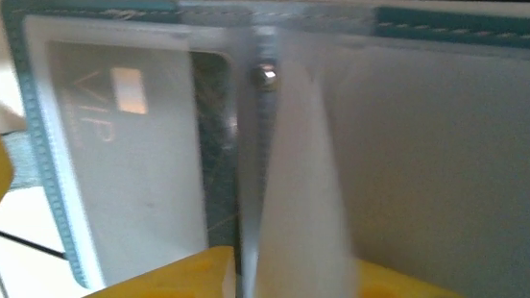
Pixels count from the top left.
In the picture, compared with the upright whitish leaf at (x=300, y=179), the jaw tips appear lower.
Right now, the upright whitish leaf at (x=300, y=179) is 2.8 cm from the gripper tips.
